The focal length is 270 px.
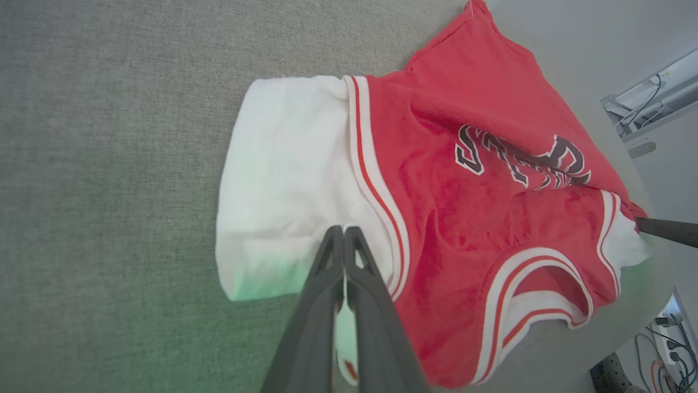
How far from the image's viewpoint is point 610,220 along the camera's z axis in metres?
0.24

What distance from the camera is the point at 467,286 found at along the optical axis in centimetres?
15.5

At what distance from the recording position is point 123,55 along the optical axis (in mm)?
129

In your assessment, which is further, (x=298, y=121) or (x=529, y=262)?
(x=529, y=262)

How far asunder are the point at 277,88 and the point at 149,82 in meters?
0.06

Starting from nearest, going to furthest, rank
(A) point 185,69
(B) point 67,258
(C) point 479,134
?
(B) point 67,258 < (A) point 185,69 < (C) point 479,134

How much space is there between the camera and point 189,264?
112 mm

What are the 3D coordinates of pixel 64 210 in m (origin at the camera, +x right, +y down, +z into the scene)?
(-0.114, 0.009, 0.101)

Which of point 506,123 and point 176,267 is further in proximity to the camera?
point 506,123

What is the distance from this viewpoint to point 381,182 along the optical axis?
141mm

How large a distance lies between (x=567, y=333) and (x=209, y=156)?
29.3cm

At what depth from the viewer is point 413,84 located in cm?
17.7

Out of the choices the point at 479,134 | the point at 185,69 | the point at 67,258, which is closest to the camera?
the point at 67,258

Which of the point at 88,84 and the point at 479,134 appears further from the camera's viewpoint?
the point at 479,134

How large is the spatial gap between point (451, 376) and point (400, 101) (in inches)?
5.91

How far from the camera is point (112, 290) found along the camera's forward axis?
10.1 centimetres

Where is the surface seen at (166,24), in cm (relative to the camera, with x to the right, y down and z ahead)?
(-10.1, -9.1, 14.4)

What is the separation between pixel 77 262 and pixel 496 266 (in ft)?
0.70

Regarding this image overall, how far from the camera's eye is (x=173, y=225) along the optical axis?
0.11 m

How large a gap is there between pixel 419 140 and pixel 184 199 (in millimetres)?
130

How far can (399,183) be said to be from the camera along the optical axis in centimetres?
15.1

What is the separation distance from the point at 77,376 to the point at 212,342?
48 mm

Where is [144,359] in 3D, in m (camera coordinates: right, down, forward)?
(-0.079, 0.067, 0.099)
